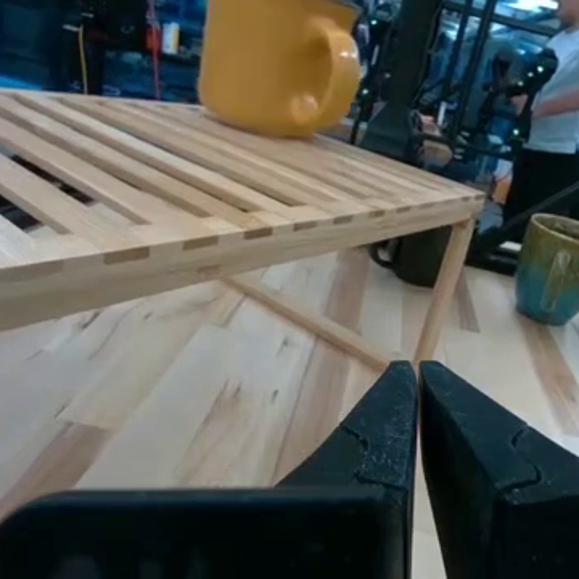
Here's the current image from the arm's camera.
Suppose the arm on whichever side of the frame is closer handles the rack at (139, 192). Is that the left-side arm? Yes.
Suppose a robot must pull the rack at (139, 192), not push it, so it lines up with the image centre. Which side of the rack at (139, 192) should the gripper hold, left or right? Right.
